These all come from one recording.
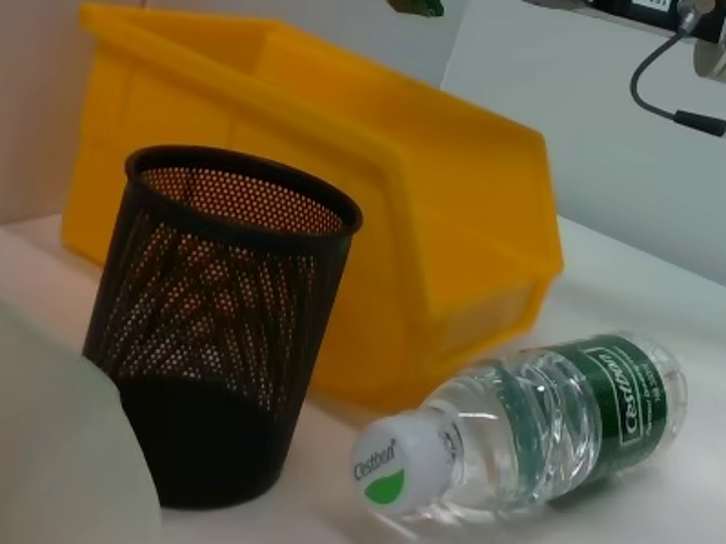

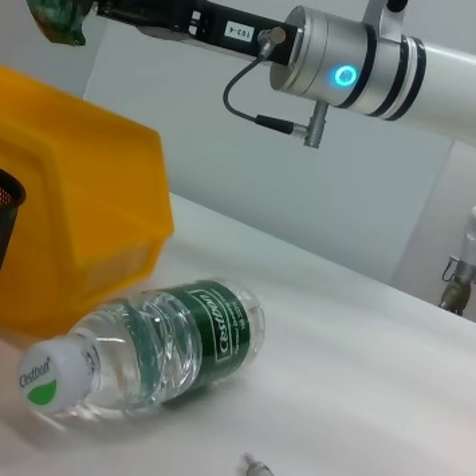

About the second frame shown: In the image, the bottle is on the left.
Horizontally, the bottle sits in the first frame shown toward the right.
